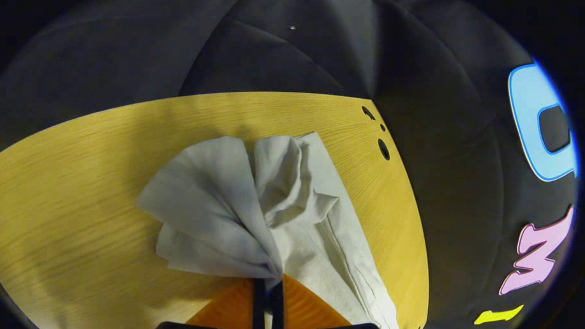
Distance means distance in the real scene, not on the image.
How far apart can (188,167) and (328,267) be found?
0.17 metres

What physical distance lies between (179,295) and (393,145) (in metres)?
0.56

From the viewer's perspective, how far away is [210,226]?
121mm

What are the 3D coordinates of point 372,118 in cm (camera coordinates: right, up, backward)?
(19.4, 13.0, -45.8)

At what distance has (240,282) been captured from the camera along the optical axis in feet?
0.35

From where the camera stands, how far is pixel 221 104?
176 mm

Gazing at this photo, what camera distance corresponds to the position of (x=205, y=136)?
15.5 cm

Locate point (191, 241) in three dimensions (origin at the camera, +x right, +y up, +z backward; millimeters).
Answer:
(-67, -57, -114)

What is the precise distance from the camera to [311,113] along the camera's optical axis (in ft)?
0.90

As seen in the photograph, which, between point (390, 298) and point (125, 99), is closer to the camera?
point (390, 298)

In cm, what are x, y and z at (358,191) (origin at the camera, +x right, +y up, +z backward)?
(9.5, -4.1, -27.7)

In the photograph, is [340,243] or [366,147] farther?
[366,147]

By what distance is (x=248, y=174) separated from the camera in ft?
0.49

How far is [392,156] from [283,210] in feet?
1.28

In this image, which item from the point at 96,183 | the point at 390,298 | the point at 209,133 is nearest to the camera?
the point at 96,183

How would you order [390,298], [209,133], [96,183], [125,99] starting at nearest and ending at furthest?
[96,183]
[209,133]
[390,298]
[125,99]

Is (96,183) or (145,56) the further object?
(145,56)

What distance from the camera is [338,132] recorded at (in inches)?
11.99

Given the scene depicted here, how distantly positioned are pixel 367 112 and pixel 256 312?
48.1 cm

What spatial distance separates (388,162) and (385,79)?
0.835 ft

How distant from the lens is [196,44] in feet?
1.18

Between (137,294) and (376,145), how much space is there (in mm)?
448

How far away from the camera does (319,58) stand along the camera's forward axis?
1.529 feet
